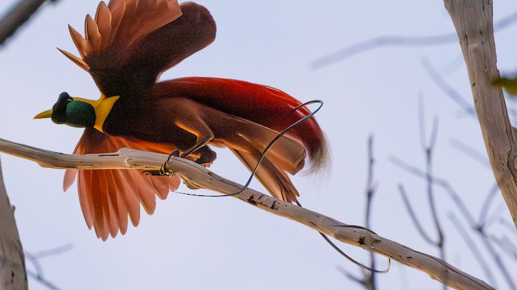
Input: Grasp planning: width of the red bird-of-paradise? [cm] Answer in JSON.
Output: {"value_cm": 24.0}
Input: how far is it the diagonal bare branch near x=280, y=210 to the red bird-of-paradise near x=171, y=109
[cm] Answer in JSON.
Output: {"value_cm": 16.0}
